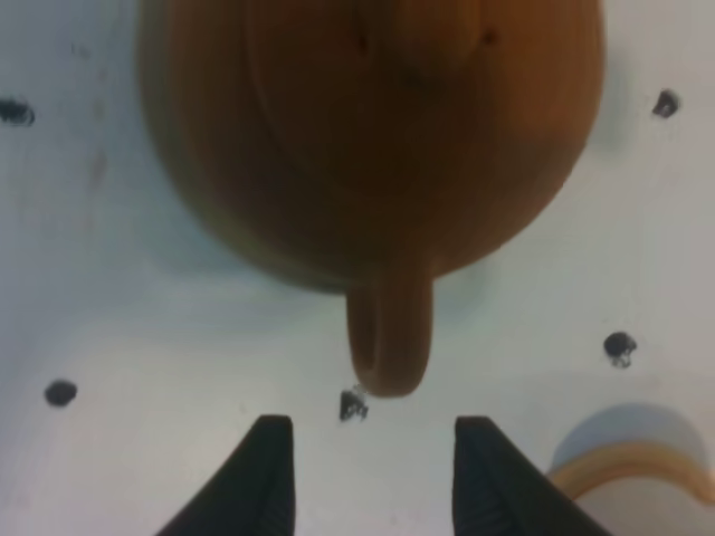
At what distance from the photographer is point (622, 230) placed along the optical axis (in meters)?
0.195

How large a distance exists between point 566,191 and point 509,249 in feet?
0.074

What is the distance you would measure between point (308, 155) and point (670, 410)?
0.497 feet

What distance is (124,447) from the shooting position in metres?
0.183

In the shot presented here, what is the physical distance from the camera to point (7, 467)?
0.178 metres

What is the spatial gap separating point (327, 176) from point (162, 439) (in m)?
0.102

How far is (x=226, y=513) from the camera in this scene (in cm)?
8.7

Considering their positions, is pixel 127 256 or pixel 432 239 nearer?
pixel 432 239

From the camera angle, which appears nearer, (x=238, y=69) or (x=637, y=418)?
(x=238, y=69)

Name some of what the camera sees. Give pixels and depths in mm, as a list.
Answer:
- brown teapot [369,133]: 114 mm
- loop handle [390,336]: 131 mm

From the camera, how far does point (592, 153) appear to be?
0.190m

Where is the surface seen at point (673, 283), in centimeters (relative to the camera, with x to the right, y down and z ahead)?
(9.1, 0.3, 20.1)

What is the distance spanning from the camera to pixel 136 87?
166 mm

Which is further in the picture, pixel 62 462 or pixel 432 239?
pixel 62 462

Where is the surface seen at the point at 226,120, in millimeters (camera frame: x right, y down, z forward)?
(-25, -28, 126)

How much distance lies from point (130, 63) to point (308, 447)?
111 millimetres

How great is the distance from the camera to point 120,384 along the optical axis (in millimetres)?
180

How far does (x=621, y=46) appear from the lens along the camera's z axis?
7.27 inches
